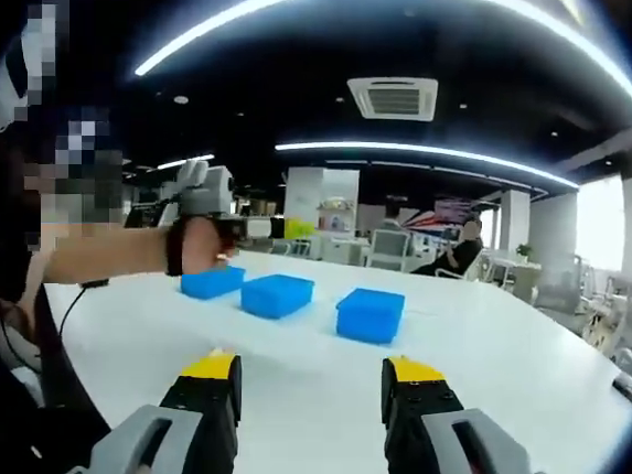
Operator: Say the depth of point x=137, y=287. Measure in centimetres. Return JSON.
Robot: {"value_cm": 48.7}
Operator: Say the depth of point x=400, y=321. Measure in centimetres. Return JSON.
Robot: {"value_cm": 48.0}
Operator: Say the depth of point x=162, y=348. Measure in centimetres. Return JSON.
Robot: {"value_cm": 26.1}
Operator: Say the depth of point x=344, y=286. Measure in centimetres. Return JSON.
Robot: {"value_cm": 77.5}
Operator: Say the depth of point x=342, y=96. Measure in centimetres. Return JSON.
Robot: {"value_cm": 248.6}
Operator: Say the depth of point x=175, y=94. Measure in centimetres. Return JSON.
Robot: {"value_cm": 231.3}
Operator: Find the depth of point x=446, y=186. Measure in centimetres. Return JSON.
Robot: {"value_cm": 464.8}
Operator: Give the 3D distance separating point x=162, y=348 and point x=342, y=96. Measure in centimetres. Return JSON.
Robot: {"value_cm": 298.4}
